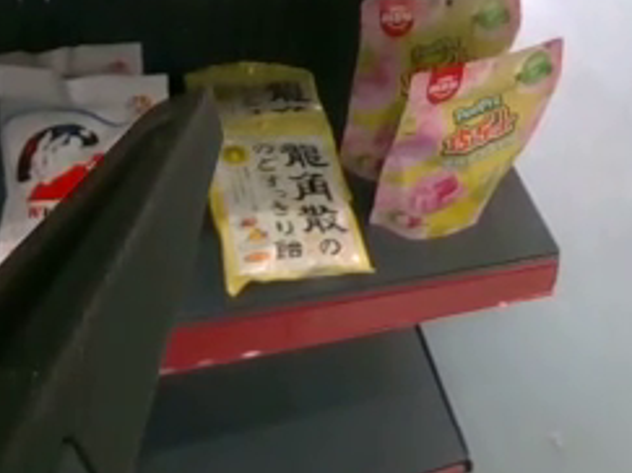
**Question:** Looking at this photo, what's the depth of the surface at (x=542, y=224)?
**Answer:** 89.3 centimeters

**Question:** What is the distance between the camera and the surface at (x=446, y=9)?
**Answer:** 74.7 centimeters

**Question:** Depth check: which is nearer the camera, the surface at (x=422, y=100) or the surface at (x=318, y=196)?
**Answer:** The surface at (x=422, y=100)

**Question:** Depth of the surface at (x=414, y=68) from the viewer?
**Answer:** 77.3 centimeters

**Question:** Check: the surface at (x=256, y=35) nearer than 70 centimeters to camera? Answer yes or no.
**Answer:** No

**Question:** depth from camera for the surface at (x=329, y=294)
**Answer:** 79.0 centimeters

